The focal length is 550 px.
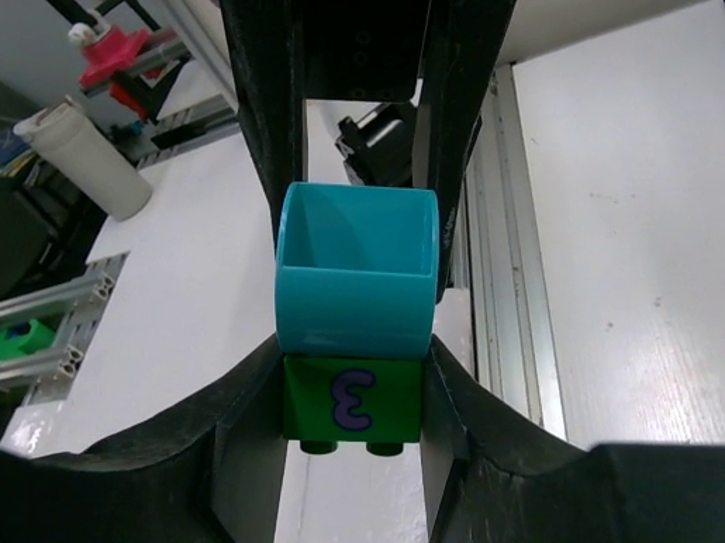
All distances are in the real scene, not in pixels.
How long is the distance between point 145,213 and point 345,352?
82.9 centimetres

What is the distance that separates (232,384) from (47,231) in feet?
7.488

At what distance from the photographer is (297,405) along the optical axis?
12.5 centimetres

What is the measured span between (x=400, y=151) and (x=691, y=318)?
0.268 metres

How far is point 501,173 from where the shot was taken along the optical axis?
59.0cm

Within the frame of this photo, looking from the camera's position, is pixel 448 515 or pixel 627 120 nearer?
pixel 448 515

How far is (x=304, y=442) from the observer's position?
0.429 ft

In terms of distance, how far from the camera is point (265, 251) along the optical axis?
2.230ft

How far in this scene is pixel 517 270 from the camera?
1.653 ft

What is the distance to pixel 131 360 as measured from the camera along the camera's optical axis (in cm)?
66.5

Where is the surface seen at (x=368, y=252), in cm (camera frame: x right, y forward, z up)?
(0.1, 12.2, 0.4)

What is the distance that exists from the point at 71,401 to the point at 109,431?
0.316 ft

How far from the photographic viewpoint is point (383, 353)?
122 millimetres

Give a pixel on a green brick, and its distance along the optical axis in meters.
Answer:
(352,398), 0.124 meters

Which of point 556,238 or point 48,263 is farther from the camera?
point 48,263

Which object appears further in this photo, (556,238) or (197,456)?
(556,238)

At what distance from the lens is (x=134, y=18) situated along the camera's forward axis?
1536mm

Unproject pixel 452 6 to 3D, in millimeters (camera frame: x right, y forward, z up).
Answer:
(22, 131, 64)
